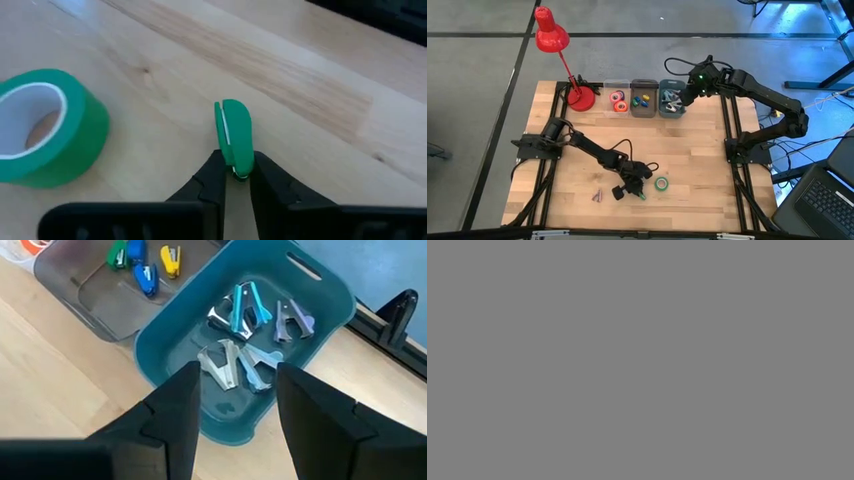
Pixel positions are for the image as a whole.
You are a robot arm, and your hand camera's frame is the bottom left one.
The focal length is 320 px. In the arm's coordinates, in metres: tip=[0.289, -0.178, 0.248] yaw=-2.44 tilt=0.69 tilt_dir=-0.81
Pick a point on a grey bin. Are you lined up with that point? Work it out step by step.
Grey bin: pixel (81, 276)
Spot straight below the gripper: (232, 413)
Error right in the image ≈ -0.189 m
Error up in the image ≈ 0.170 m
Image right, in the arm's axes = (cos(yaw), sin(yaw)) = (cos(-2.44), sin(-2.44)) = (-0.764, -0.645)
Image up, in the arm's axes = (-sin(yaw), cos(yaw)) = (0.645, -0.764)
Move = error right × image right + error up × image up = -0.189 × (-0.764, -0.645) + 0.170 × (0.645, -0.764) = (0.254, -0.008) m
New position = tip + move = (0.289, -0.178) + (0.254, -0.008) = (0.543, -0.186) m
Length of the move = √(0.254² + (-0.008)²) = 0.254 m
Lined up (within 0.02 m)? 0.254 ≥ 0.02, so no
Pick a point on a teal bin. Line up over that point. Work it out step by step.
Teal bin: pixel (316, 279)
Spot straight below the gripper: (232, 413)
Error right in the image ≈ 0.092 m
Error up in the image ≈ 0.137 m
Image right, in the arm's axes = (cos(yaw), sin(yaw)) = (cos(-2.44), sin(-2.44)) = (-0.764, -0.645)
Image up, in the arm's axes = (-sin(yaw), cos(yaw)) = (0.645, -0.764)
Move = error right × image right + error up × image up = 0.092 × (-0.764, -0.645) + 0.137 × (0.645, -0.764) = (0.018, -0.164) m
New position = tip + move = (0.289, -0.178) + (0.018, -0.164) = (0.307, -0.342) m
Length of the move = √(0.018² + (-0.164)²) = 0.165 m
Lined up before moving (within 0.02 m)? 0.165 ≥ 0.02, so no
